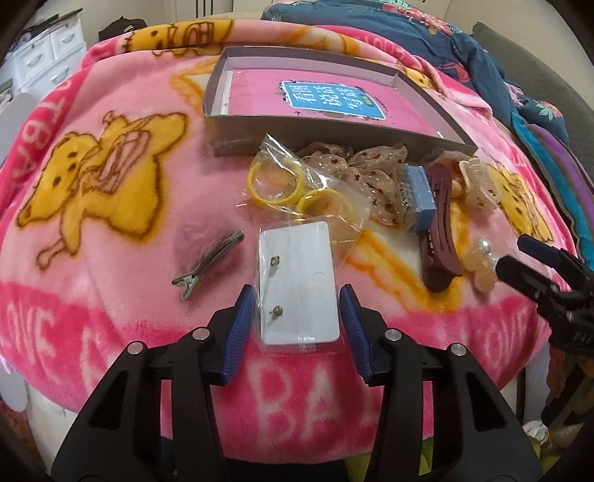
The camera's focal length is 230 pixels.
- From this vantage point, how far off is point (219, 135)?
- 0.153 meters
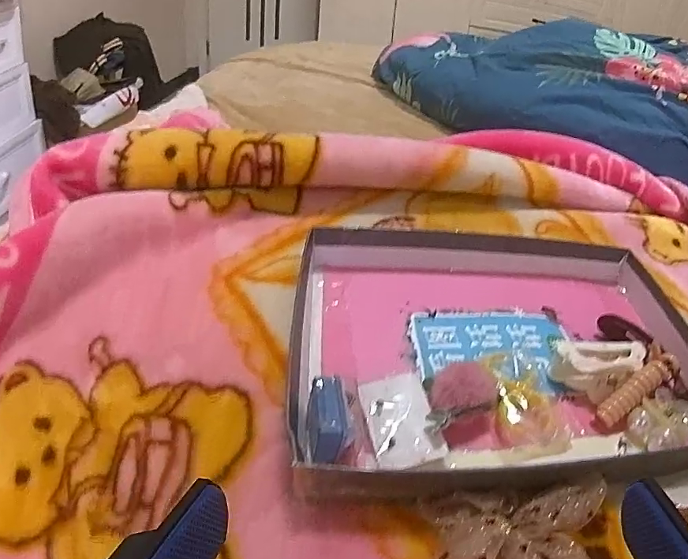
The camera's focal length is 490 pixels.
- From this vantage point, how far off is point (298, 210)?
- 0.501 meters
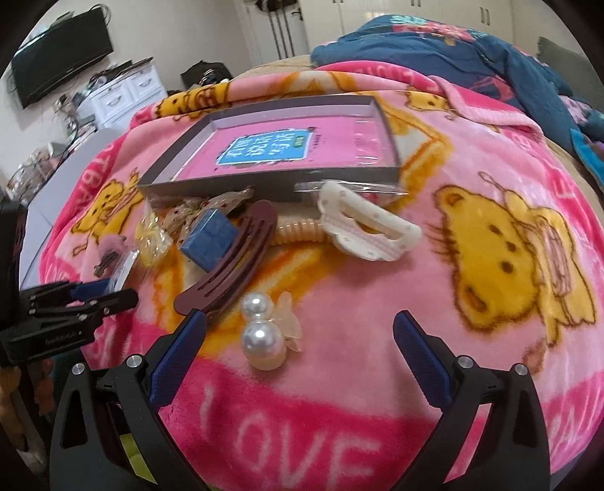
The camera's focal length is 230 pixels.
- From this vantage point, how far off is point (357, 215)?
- 0.149 meters
